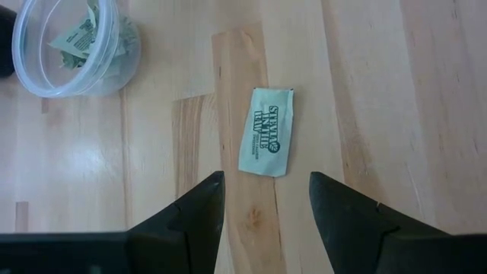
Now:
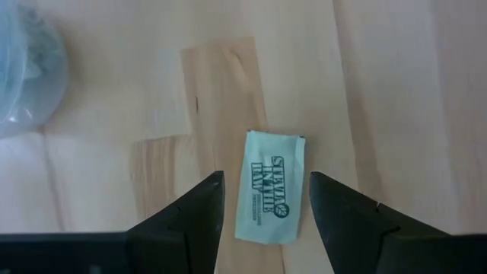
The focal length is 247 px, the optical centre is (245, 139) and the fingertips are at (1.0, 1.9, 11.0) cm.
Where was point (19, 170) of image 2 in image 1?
[104, 122]
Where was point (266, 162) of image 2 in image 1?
[265, 110]
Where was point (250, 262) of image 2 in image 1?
[249, 191]
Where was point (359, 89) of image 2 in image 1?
[339, 53]
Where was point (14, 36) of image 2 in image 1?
[112, 31]
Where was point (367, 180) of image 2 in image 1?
[346, 124]
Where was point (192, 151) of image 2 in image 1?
[214, 105]
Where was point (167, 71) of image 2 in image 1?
[202, 49]
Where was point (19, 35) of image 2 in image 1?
[115, 30]
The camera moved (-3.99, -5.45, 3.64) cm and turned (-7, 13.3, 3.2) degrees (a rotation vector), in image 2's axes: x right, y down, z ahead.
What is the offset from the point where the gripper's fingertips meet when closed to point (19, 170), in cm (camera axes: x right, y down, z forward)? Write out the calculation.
Match in image 1: (104, 122)
Lens distortion: small
With the camera's turn undone = (104, 122) rotated by (7, -13.3, -3.2) degrees = (9, 96)
Shift in y = 96 − 170 = -74 px
Pixels from centre = 96 − 139 = -43 px
Depth = (focal length × move down − pixels from centre × move ahead) / shift = (247 × (-5.45) − (-43) × 3.64) / (-74) = (-1346.15 − (-156.52)) / (-74) = -1189.63 / (-74) = 16.1 cm
Right of the camera ≈ -14.9 cm
Down from the camera ≈ 2.0 cm
From the fingertips = (right, down, depth) − fingertips = (-14.9, 2.0, 16.1) − (1.0, 1.9, 11.0) = (-15.9, 0.1, 5.1) cm
If I closed now, would that point be between the fingertips? no
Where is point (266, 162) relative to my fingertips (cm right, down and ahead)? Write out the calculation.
Match in image 1: (265, 110)
Lens distortion: small
With the camera's turn undone = (265, 110) rotated by (7, -13.3, -3.2) degrees = (205, 79)
Shift in y = 79 − 162 = -83 px
Pixels from centre = 79 − 139 = -60 px
Depth = (focal length × move down − pixels from centre × move ahead) / shift = (247 × (-5.45) − (-60) × 3.64) / (-83) = (-1346.15 − (-218.4)) / (-83) = -1127.75 / (-83) = 13.6 cm
Right of the camera = (x − centre x) × depth / focal length = (266 − 245) × 13.6 / 247 = 1.2 cm
Down from the camera = (y − centre y) × depth / focal length = (162 − 139) × 13.6 / 247 = 1.3 cm
From the fingertips = (right, down, depth) − fingertips = (1.2, 1.3, 13.6) − (1.0, 1.9, 11.0) = (0.2, -0.6, 2.6) cm
If I closed now, would that point be between the fingertips? no
